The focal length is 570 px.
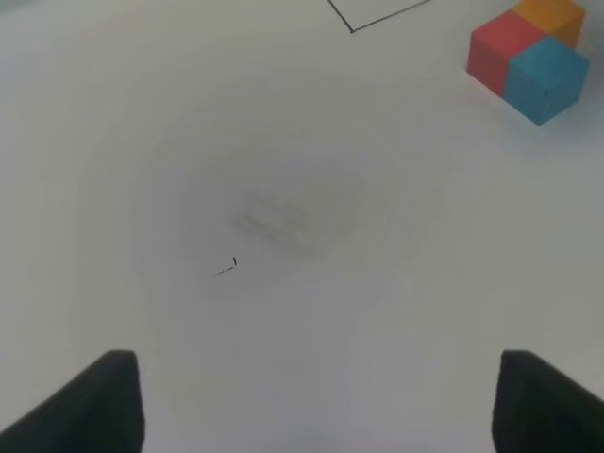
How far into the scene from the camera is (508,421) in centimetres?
10.8

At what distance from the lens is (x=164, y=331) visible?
1.163ft

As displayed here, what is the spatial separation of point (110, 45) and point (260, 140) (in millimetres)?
192

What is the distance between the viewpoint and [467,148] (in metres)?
0.384

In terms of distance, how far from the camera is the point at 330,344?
330mm

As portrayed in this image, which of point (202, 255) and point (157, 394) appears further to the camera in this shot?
point (202, 255)

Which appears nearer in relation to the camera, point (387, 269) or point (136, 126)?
point (387, 269)

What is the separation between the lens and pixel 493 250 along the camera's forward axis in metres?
0.342

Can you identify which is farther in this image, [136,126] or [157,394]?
[136,126]

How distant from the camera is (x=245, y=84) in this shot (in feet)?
1.498

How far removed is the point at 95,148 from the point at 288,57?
0.168 meters

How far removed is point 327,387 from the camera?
1.041ft

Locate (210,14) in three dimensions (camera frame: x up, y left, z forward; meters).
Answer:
(0.185, 0.080, 0.511)

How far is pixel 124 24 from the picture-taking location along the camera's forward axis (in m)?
0.527

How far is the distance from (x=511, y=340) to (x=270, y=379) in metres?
0.134

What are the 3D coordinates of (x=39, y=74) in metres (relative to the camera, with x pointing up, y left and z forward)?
(0.132, 0.231, 0.512)

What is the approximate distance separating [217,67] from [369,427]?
30.9 cm

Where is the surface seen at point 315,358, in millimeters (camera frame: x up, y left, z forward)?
(-77, -8, 328)

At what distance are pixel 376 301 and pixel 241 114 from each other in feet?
0.616

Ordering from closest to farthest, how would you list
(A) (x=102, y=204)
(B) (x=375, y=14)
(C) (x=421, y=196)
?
(C) (x=421, y=196) → (A) (x=102, y=204) → (B) (x=375, y=14)

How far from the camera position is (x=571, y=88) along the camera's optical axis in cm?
37.4

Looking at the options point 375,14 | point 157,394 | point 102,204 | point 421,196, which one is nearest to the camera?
point 157,394

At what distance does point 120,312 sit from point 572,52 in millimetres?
336
